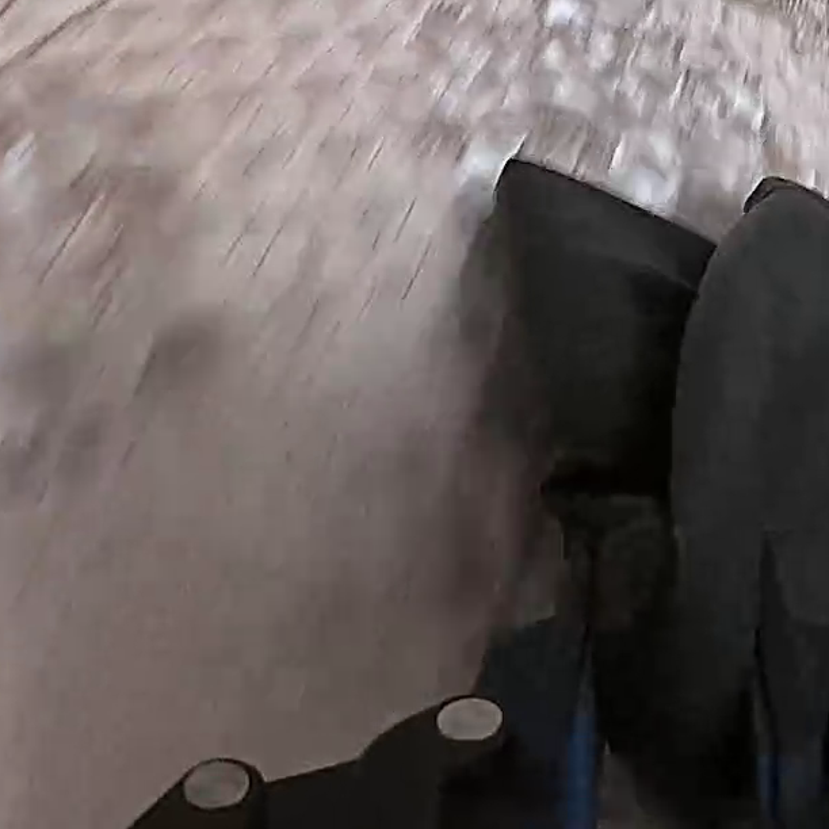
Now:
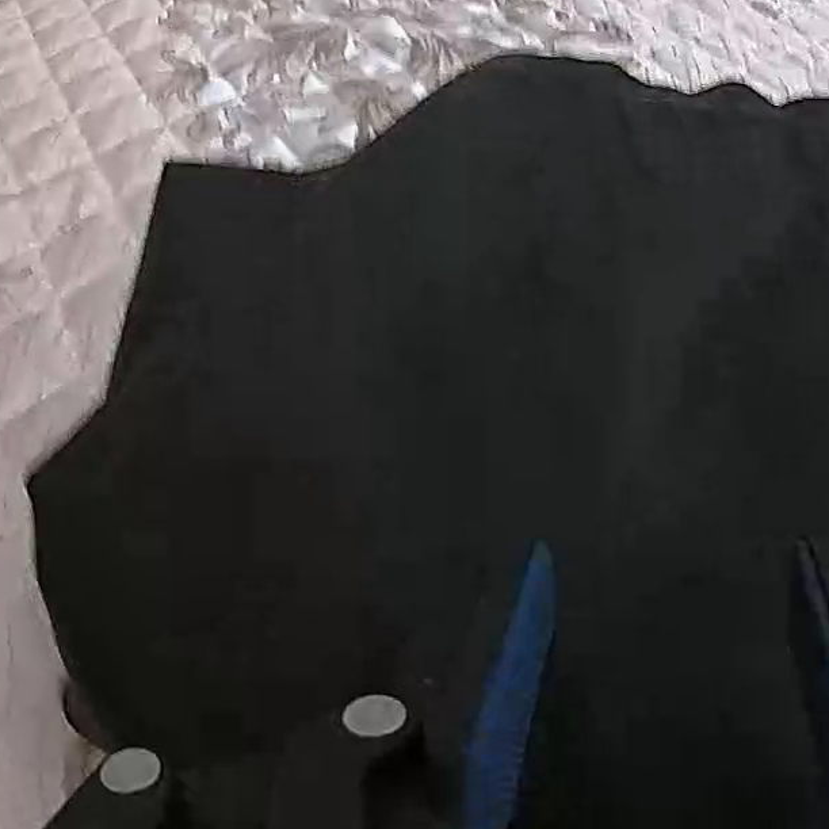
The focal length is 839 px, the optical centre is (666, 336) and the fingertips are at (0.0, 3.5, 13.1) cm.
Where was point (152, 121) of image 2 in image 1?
[403, 178]
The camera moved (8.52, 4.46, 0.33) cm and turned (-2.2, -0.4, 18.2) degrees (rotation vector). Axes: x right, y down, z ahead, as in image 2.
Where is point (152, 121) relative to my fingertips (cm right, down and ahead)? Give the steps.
Same point in image 1: (403, 178)
Lens distortion: too large to triangulate
Depth ≈ 24.2 cm
Right of the camera ≈ -17.7 cm
Down from the camera ≈ -7.4 cm
Offset = (right, down, depth) - fingertips = (-17.7, -7.4, 24.2) - (0.0, 3.5, 13.1) = (-17.7, -10.9, 11.1) cm
Between the fingers? no
